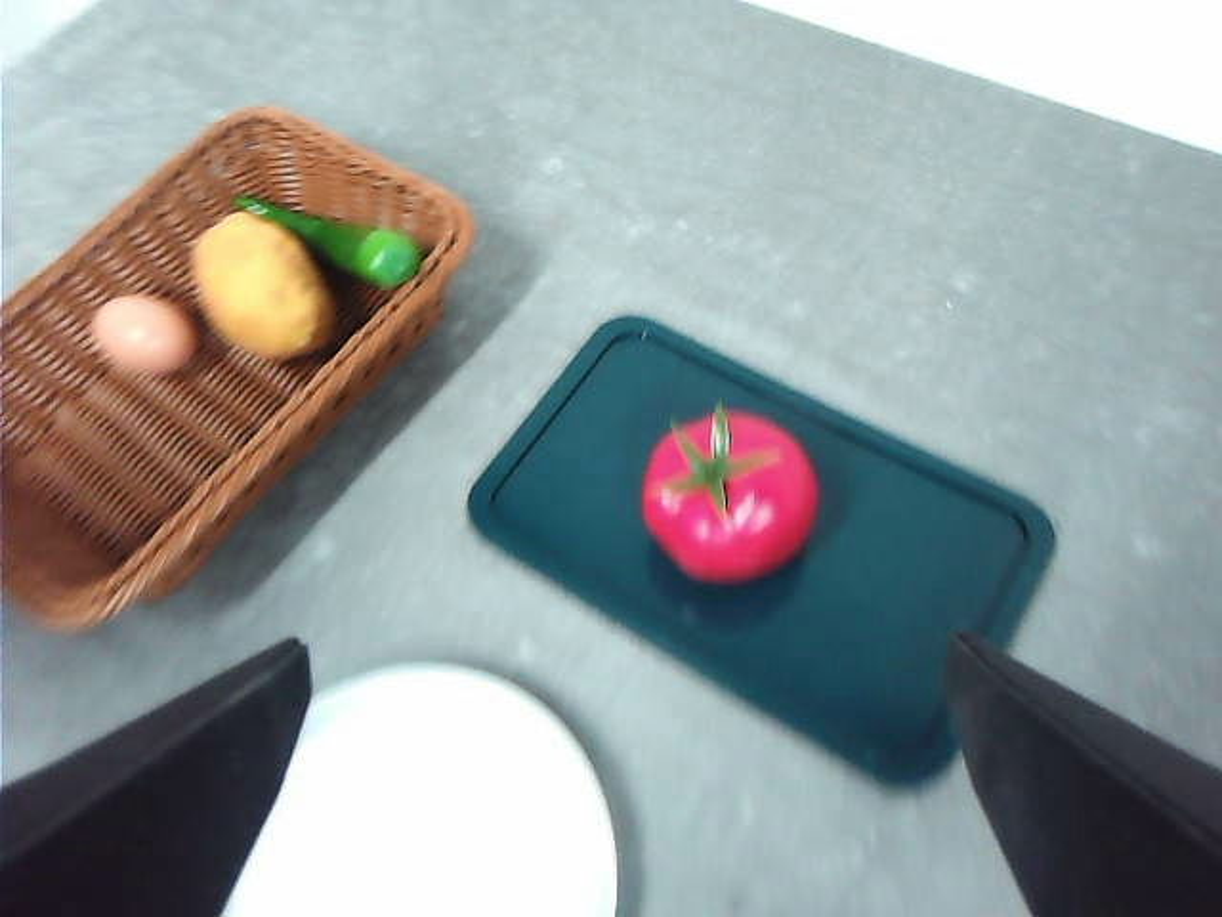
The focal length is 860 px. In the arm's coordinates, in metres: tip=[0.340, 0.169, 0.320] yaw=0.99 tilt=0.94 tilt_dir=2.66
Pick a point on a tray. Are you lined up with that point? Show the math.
Tray: at (898, 631)
Going straight down, the gripper lands at: (706, 890)
Gap right in the picture: about 0.096 m
Gap up in the picture: about 0.109 m
Picture right, in the arm's axes = (cos(yaw), sin(yaw)) = (cos(0.99), sin(0.99)) = (0.549, 0.836)
Picture up, in the arm's axes = (-sin(yaw), cos(yaw)) = (-0.836, 0.549)
Move = gap right * picture right + gap up * picture up = 0.096 * (0.549, 0.836) + 0.109 * (-0.836, 0.549) = (-0.038, 0.140) m
New position = tip + move = (0.340, 0.169) + (-0.038, 0.140) = (0.302, 0.309) m
Length of the move = sqrt((-0.038)^2 + 0.140^2) = 0.145 m
Lined up (within 0.02 m)? 0.145 >= 0.02, so no
